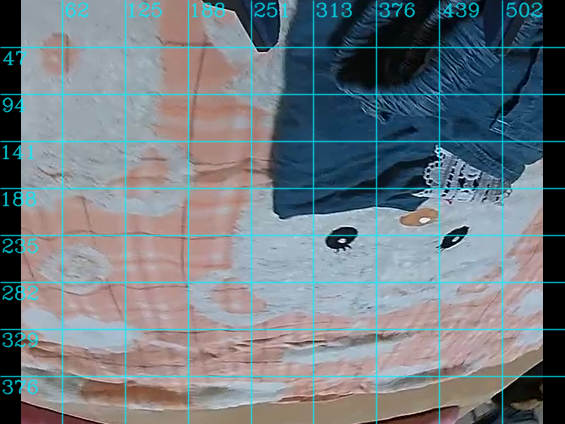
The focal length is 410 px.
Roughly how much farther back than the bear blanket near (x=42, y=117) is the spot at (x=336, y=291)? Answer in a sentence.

The spot at (x=336, y=291) sits 19.1 cm further back.

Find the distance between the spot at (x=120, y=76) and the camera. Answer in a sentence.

Its depth is about 20.0 cm.

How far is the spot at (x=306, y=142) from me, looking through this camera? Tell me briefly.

Roughly 22.6 cm.

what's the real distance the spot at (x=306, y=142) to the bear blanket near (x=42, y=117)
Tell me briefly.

Estimated: 16.2 cm.

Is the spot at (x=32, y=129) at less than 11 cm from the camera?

No

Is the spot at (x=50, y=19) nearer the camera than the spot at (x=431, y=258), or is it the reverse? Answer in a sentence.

I'd say the spot at (x=50, y=19).

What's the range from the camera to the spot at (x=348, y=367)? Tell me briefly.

Approximately 57.1 cm.

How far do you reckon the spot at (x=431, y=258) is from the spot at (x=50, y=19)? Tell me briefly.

About 37.1 cm.

